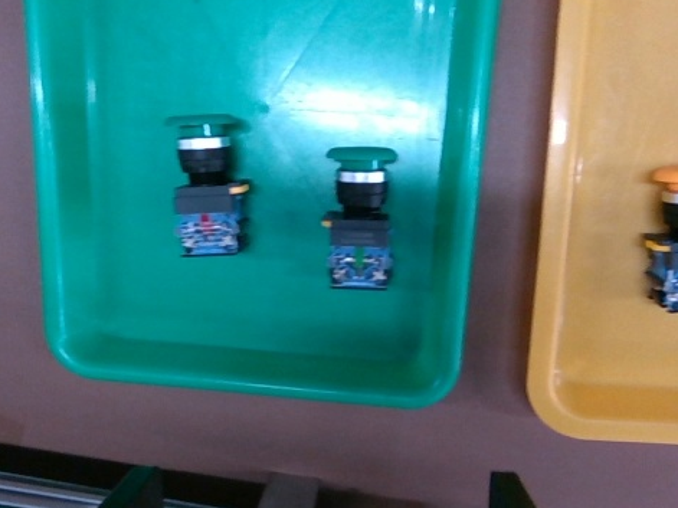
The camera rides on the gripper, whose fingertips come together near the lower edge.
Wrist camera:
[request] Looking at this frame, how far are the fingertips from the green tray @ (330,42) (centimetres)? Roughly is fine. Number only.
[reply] 25
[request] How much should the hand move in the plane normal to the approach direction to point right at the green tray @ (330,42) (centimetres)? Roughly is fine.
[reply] left by 1, up by 18
